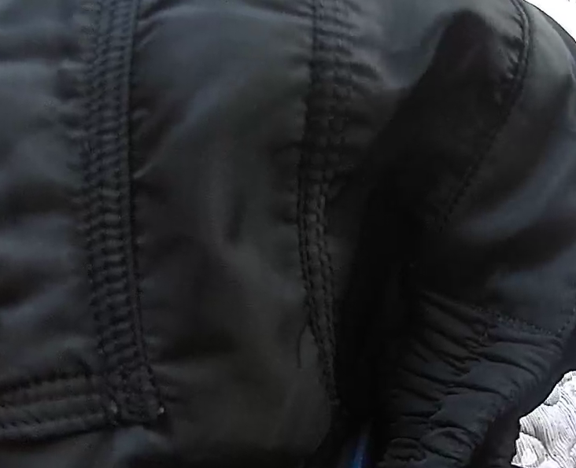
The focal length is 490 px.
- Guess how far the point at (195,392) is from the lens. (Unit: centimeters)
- The point at (195,392) sits about 9.2 centimeters away.
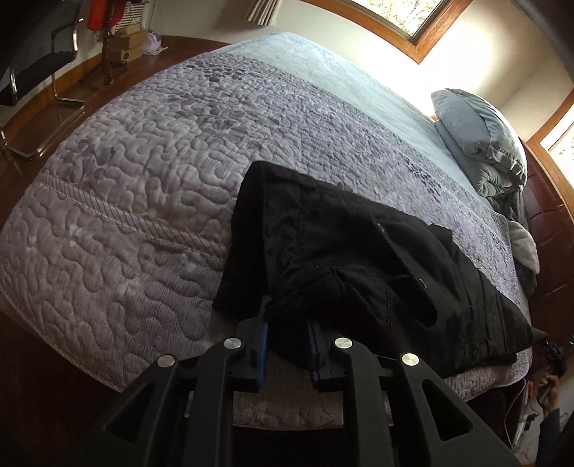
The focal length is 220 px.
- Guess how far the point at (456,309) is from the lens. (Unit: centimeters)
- The point at (456,309) sits about 16.8 centimeters away.
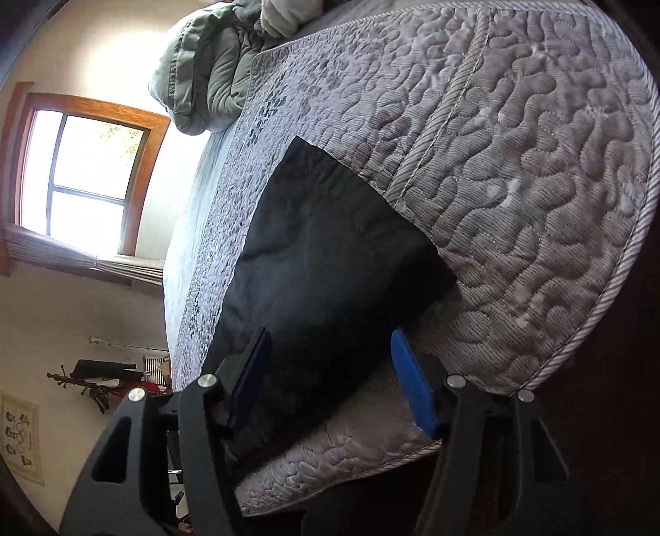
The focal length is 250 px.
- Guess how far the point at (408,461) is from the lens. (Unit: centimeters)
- The point at (408,461) sits about 13.7 centimeters away.
